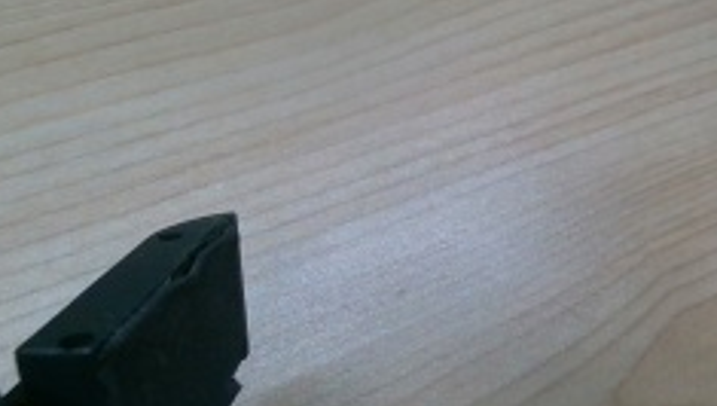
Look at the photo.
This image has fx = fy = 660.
Euclidean the spot at pixel (282, 93)–the spot at pixel (480, 199) (inches) ... 2
Euclidean the spot at pixel (431, 19)–the spot at pixel (514, 157) (inches) ... 2
Euclidean the spot at pixel (77, 367)–the spot at pixel (703, 221) (inches) ... 5
farther from lens, the spot at pixel (480, 199) or the spot at pixel (77, 367) ... spot at pixel (480, 199)
the spot at pixel (282, 93) camera depth (inches) ... 6
depth at the spot at pixel (703, 221) (inches) ... 5
estimated depth of the spot at pixel (514, 157) (inches) ... 6
